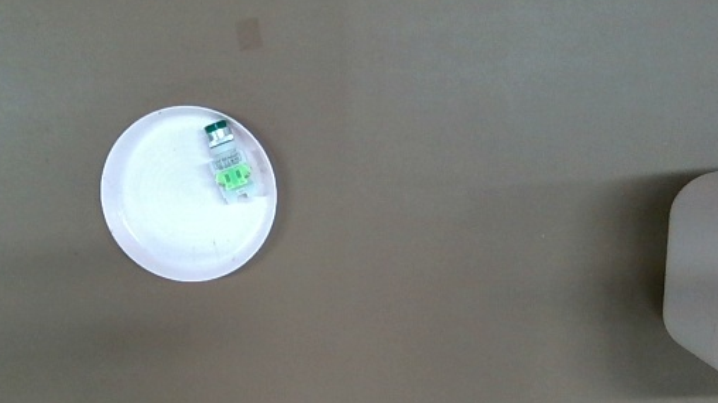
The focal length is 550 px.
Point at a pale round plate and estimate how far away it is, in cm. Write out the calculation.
Position in the image: (170, 219)
Endpoints: (101, 193), (276, 193)
Size in pixels = 276 - 101 = 175 px
Physical size ~ 18.6 cm
Depth = focal length * physical size / size in pixels = 550 * 18.6 / 175 = 58.5 cm
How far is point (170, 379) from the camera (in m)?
0.631
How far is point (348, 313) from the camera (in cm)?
61.2
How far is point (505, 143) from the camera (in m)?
0.576
